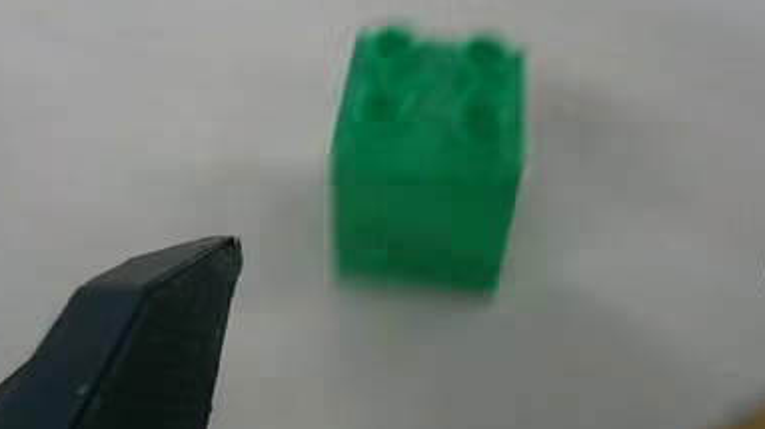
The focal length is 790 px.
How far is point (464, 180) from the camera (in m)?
0.125
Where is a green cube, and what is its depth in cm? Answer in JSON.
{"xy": [426, 146], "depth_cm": 12.6}
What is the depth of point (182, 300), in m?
0.082
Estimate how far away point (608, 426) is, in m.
0.129
